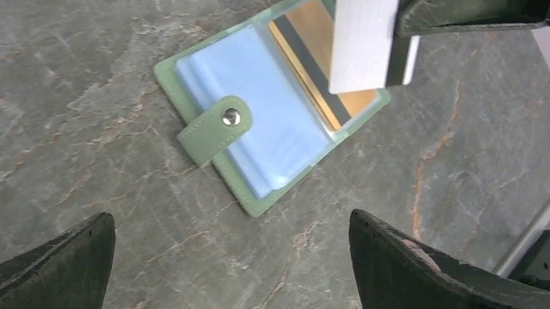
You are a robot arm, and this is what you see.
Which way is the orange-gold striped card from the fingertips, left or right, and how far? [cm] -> 5.1 centimeters right
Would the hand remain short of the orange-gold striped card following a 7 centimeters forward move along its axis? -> yes
